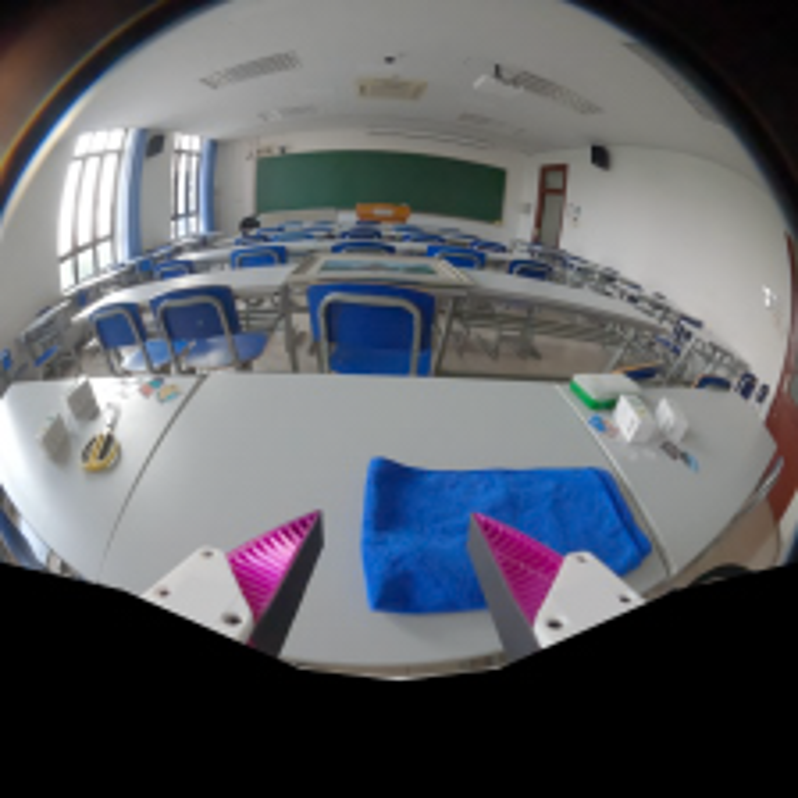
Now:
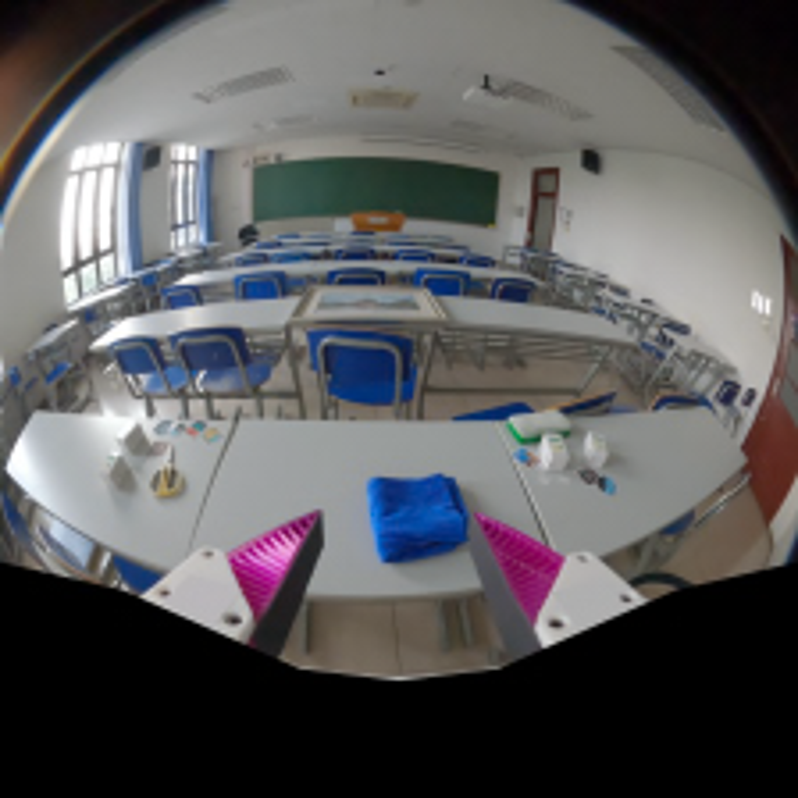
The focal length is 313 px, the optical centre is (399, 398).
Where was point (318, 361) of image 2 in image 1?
[320, 324]
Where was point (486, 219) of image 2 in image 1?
[492, 215]
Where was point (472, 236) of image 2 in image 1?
[478, 231]
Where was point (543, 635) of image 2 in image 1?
on the gripper
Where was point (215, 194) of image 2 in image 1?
[217, 185]
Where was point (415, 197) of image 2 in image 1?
[420, 191]
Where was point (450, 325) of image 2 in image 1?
[472, 291]
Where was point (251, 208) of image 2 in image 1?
[253, 201]
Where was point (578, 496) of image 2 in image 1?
[667, 473]
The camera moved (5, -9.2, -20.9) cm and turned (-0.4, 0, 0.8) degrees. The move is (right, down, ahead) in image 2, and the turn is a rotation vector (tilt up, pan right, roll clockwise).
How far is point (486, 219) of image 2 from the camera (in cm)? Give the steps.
In image 1: (492, 215)
Lens distortion: too large to triangulate
Depth ≈ 627.3 cm
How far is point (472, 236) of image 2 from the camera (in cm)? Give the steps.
In image 1: (478, 231)
Lens distortion: too large to triangulate
Depth ≈ 656.1 cm
